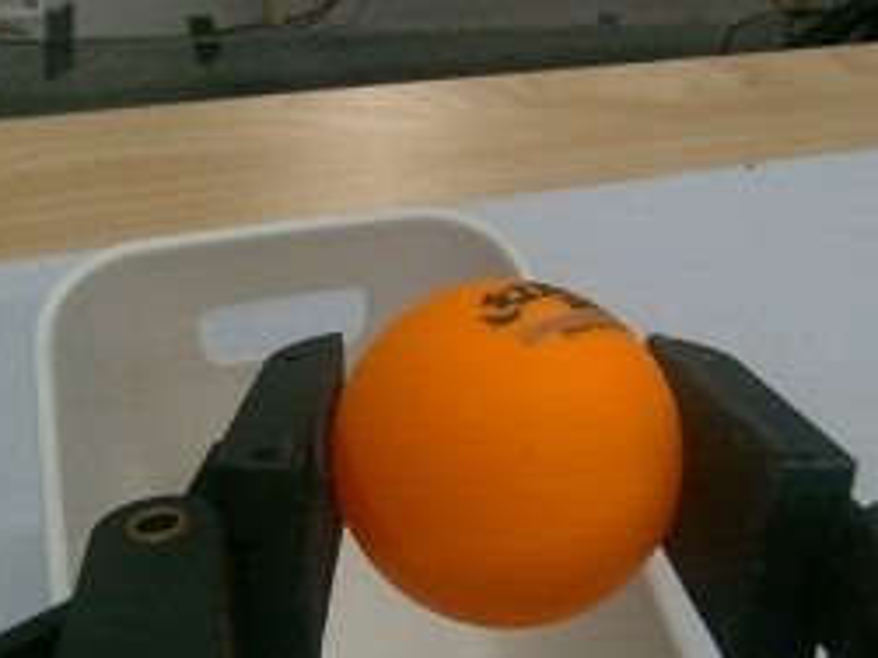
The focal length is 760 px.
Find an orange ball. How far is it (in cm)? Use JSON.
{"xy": [505, 418], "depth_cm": 7.7}
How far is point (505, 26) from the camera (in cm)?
153.6
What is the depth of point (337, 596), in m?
0.216
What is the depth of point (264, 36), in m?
1.454
